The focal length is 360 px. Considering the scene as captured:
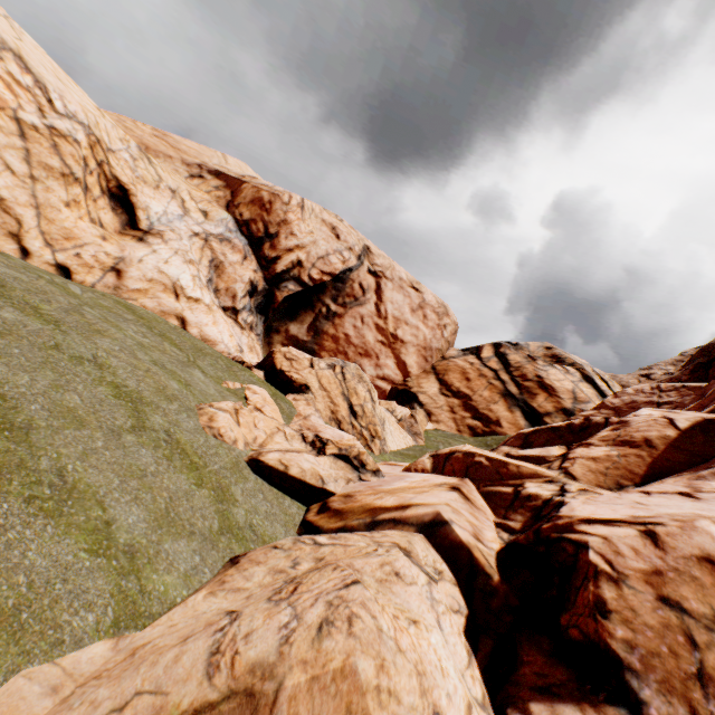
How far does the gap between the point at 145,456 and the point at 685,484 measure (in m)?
14.3

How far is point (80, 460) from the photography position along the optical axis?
771cm

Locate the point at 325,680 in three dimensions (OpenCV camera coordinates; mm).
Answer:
(-373, 3785, 4184)

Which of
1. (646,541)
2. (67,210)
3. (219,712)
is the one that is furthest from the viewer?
(67,210)

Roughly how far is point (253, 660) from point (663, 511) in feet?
29.3

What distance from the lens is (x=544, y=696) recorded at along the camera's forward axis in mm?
5633

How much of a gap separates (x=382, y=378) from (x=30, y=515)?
100ft

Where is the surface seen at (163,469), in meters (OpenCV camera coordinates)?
(-4.85, 2.81, 8.95)

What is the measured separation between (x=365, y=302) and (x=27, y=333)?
28194mm

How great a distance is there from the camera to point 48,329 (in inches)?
419

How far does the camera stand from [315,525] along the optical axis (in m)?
10.6

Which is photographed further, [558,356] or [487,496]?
[558,356]

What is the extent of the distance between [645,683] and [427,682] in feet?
11.4

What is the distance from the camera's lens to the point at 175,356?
612 inches

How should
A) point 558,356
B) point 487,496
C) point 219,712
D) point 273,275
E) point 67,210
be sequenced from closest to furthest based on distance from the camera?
point 219,712, point 487,496, point 67,210, point 273,275, point 558,356

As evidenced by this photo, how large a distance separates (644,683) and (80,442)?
442 inches

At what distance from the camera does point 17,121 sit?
1573cm

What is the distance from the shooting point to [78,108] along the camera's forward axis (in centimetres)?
1856

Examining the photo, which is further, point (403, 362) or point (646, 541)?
point (403, 362)

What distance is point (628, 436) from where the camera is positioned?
46.1ft

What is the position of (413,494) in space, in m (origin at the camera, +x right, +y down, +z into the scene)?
(1.82, 4.43, 11.56)

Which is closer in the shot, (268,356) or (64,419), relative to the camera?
(64,419)

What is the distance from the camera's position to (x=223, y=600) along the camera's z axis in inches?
254
